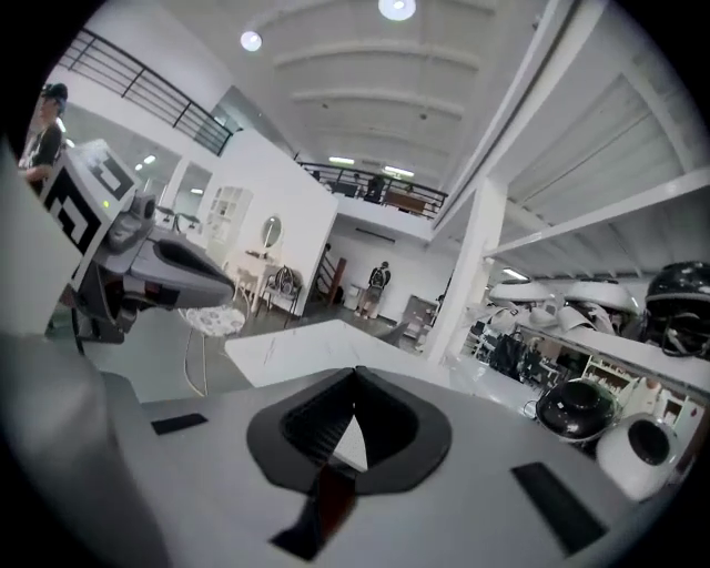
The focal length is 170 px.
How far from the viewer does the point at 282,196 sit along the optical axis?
2.598m

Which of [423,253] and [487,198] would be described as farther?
[423,253]

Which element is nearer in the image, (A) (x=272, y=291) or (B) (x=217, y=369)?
(B) (x=217, y=369)

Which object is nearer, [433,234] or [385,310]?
[433,234]

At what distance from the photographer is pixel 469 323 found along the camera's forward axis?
1167 mm

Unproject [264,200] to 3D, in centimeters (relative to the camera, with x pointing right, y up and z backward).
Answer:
(-168.2, 157.2, -267.8)

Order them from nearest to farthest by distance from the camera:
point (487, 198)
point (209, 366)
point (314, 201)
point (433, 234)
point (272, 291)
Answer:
point (209, 366)
point (487, 198)
point (272, 291)
point (314, 201)
point (433, 234)

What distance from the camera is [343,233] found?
4873 mm

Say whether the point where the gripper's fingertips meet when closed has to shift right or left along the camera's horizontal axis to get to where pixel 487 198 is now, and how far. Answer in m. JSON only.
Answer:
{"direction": "right", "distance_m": 1.165}

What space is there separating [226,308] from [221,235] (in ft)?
8.743

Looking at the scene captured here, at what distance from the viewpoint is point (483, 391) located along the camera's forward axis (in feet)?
2.168

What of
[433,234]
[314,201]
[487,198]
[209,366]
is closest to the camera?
[209,366]

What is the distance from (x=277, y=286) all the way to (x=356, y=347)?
5.953 feet

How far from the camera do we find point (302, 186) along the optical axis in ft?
8.243

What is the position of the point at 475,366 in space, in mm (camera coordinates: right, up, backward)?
(882, -601, -1009)

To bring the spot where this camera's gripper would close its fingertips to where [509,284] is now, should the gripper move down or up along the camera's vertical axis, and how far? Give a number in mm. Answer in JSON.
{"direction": "up", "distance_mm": 57}

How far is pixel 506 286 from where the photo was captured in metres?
0.752

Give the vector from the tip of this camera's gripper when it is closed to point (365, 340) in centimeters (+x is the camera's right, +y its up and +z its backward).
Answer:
(6.0, -24.1, -76.4)

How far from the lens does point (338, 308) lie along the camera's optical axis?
4.310m

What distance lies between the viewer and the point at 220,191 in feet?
8.945

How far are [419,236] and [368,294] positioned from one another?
198.4 centimetres

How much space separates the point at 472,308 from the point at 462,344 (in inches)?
13.41

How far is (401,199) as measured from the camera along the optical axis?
3797mm

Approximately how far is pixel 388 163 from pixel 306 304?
20.720ft

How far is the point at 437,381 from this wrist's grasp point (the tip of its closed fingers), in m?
0.741

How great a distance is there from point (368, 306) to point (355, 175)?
3.594 metres

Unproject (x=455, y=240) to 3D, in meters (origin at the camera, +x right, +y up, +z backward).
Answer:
(2.086, 0.944, -3.142)
